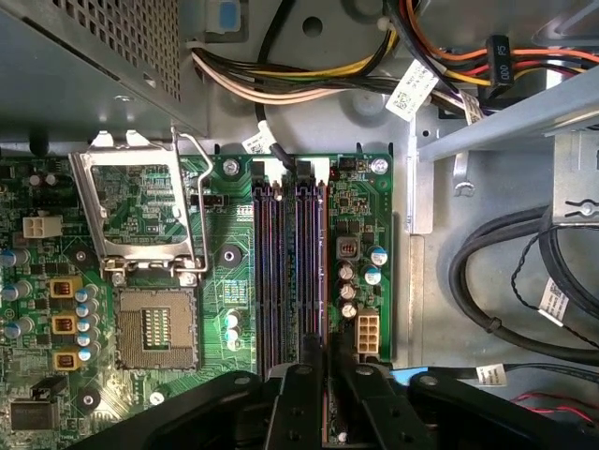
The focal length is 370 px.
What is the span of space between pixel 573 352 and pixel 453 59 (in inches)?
5.70

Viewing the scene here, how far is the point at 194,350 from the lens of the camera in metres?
0.185

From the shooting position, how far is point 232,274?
0.606 feet

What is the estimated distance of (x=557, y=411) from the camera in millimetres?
197

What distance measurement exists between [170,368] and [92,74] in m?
0.147

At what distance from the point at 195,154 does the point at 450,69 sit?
12.4 centimetres

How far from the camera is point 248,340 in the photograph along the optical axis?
187mm

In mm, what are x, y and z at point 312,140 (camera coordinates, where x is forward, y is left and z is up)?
(189, -6, 45)

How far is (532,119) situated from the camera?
9.0 cm

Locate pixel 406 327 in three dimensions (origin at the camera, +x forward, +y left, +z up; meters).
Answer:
(0.198, -0.057, -0.053)

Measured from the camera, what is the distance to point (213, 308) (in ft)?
0.611

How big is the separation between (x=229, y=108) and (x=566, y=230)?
186 mm

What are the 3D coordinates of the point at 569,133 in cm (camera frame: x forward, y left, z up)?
(13.6, -10.0, 3.5)

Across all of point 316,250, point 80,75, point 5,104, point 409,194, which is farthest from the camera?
point 409,194

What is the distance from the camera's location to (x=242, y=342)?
0.187 m

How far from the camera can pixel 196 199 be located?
0.173 m

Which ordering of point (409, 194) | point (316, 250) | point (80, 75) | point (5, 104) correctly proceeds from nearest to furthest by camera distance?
point (80, 75) → point (5, 104) → point (316, 250) → point (409, 194)

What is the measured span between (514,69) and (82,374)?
0.252m

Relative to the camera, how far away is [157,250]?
17.7 centimetres

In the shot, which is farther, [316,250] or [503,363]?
[503,363]

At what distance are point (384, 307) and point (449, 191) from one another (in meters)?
0.070
